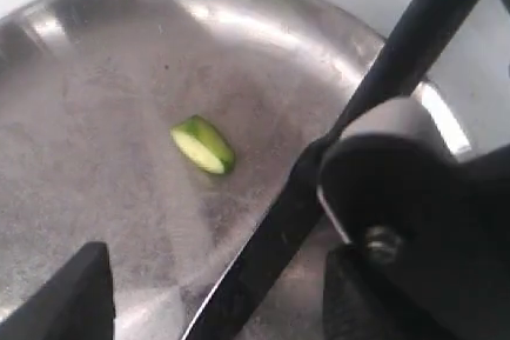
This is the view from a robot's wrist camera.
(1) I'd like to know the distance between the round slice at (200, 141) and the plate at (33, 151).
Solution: 7.1 centimetres.
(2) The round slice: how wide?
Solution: 1.5 centimetres.
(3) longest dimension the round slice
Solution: 2.7 centimetres.
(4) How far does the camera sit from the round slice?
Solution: 21.8 centimetres.
